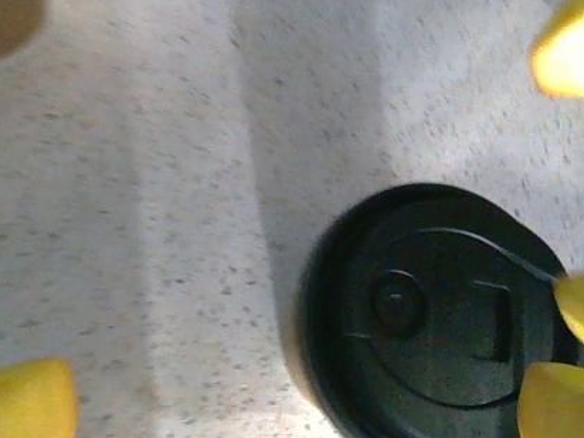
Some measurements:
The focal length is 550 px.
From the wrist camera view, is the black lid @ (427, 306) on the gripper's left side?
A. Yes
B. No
B
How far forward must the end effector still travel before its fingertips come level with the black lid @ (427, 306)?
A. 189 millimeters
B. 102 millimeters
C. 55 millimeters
C
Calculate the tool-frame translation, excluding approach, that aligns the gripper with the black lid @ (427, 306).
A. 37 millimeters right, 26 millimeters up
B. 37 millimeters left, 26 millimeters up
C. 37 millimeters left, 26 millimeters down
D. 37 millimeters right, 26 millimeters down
D
